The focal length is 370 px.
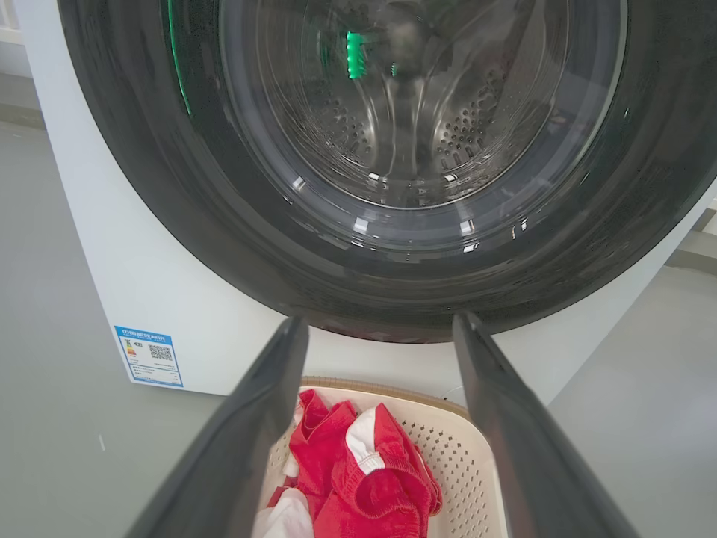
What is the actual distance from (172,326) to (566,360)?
1.583ft

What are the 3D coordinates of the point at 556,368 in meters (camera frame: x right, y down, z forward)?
(0.252, 0.126, 0.432)

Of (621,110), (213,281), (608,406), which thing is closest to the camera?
(621,110)

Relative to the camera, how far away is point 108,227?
374 mm

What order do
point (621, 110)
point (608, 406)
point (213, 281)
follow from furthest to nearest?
point (608, 406) → point (213, 281) → point (621, 110)

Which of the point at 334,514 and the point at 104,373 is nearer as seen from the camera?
the point at 334,514

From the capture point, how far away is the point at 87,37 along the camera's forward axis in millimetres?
227

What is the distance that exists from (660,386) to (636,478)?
31.1 cm

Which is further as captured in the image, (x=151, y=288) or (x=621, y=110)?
(x=151, y=288)

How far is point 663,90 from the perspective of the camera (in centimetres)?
25.6

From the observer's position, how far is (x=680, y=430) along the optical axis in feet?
2.19

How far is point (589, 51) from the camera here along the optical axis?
0.27 metres

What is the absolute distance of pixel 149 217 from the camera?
14.33 inches

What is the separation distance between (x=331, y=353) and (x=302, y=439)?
0.12 meters

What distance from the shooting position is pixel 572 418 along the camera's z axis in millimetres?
632

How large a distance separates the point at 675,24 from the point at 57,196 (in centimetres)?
101.5

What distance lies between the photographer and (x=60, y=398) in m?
0.49

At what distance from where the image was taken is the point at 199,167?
1.015 ft

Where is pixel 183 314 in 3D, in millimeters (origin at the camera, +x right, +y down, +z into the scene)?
(-201, 53, 436)

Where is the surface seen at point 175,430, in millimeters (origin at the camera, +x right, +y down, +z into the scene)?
(-241, 214, 488)

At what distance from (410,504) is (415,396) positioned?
0.407 ft

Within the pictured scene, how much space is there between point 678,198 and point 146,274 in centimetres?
51.3
